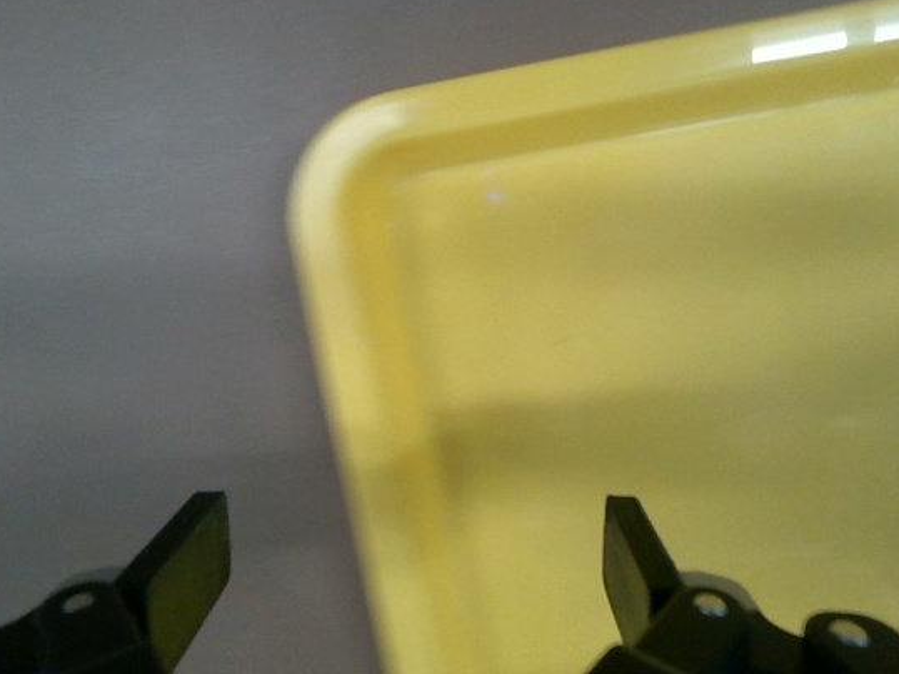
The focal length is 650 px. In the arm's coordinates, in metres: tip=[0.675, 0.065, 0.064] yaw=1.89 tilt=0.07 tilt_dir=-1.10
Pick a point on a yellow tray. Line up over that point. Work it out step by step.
Yellow tray: at (678, 272)
Where the gripper would land: (444, 422)
Error right in the picture ≈ 0.079 m
Error up in the picture ≈ 0.052 m
Picture right, in the arm's axes = (cos(yaw), sin(yaw)) = (cos(1.89), sin(1.89)) = (-0.314, 0.949)
Picture up, in the arm's axes = (-sin(yaw), cos(yaw)) = (-0.949, -0.314)
Move = error right × picture right + error up × picture up = 0.079 × (-0.314, 0.949) + 0.052 × (-0.949, -0.314) = (-0.074, 0.059) m
Target = tip + move = (0.675, 0.065) + (-0.074, 0.059) = (0.601, 0.124) m
Distance to move = √((-0.074)² + 0.059²) = 0.095 m
Lined up before moving (within 0.02 m)? 0.095 ≥ 0.02, so no
